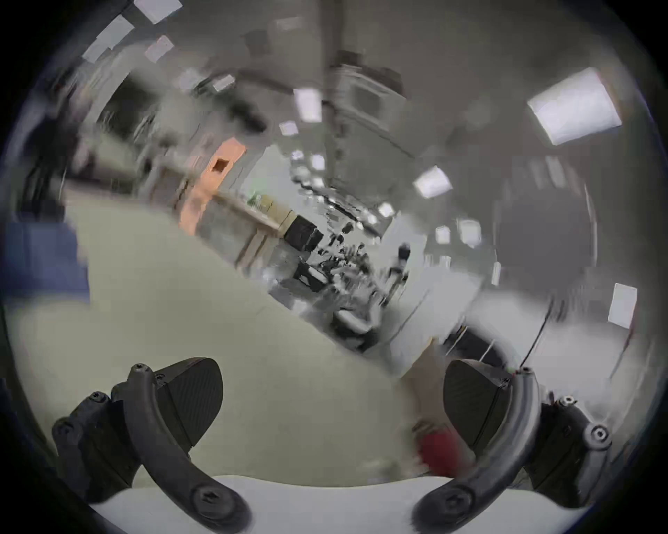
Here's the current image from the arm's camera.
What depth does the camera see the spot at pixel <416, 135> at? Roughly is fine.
420 centimetres.
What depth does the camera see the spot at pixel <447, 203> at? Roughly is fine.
573 centimetres.
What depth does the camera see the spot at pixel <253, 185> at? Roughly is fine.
648 centimetres.
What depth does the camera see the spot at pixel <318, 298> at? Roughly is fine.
377 centimetres.
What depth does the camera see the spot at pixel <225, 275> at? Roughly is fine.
89 centimetres.
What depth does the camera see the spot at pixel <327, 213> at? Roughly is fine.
782 centimetres.
